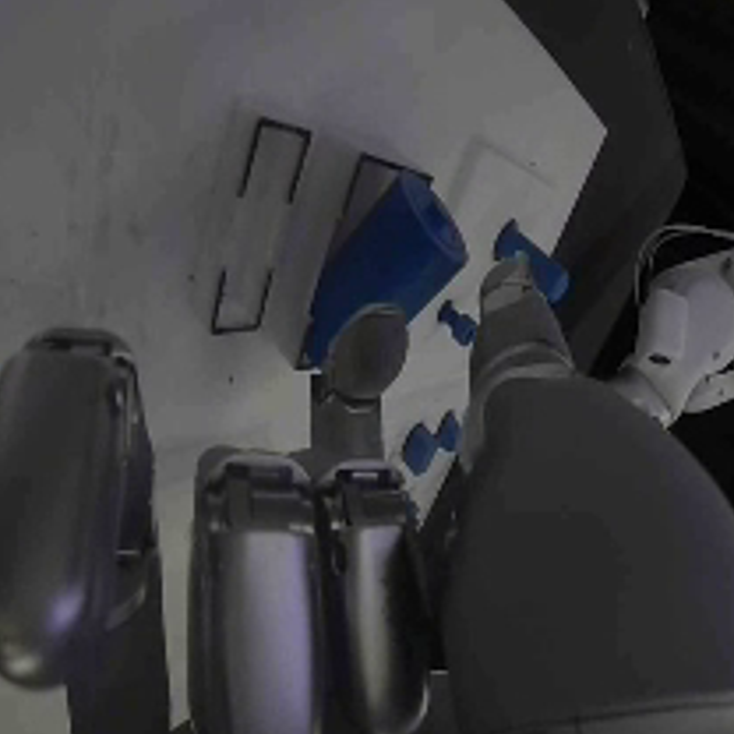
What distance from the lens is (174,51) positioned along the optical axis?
10.8 centimetres

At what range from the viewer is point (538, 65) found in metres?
0.216

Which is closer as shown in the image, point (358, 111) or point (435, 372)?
point (358, 111)

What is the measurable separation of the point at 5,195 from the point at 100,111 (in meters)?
0.028

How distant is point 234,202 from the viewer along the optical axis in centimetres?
13.5

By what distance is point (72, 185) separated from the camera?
106 millimetres

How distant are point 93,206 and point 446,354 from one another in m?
0.218

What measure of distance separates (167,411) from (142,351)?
0.083 ft

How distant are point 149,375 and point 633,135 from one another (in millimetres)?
405

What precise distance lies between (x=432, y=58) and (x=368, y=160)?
0.052m

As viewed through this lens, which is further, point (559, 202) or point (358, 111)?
point (559, 202)

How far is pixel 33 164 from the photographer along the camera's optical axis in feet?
0.315

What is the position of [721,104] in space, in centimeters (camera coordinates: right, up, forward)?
(95.2, 60.4, 100.8)

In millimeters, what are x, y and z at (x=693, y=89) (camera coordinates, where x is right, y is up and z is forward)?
(886, 640, 1048)

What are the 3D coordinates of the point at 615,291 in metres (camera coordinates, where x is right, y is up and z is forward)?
(0.337, 0.087, 0.591)

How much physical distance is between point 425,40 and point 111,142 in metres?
0.113

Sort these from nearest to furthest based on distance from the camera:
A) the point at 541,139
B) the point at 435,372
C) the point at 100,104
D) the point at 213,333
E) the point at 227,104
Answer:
the point at 100,104, the point at 227,104, the point at 213,333, the point at 541,139, the point at 435,372

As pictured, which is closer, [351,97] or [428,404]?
[351,97]

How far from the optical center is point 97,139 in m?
0.105

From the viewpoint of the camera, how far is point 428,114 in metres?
0.182

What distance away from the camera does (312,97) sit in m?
0.144

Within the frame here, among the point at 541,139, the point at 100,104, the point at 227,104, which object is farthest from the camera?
the point at 541,139

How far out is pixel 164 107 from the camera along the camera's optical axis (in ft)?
0.372
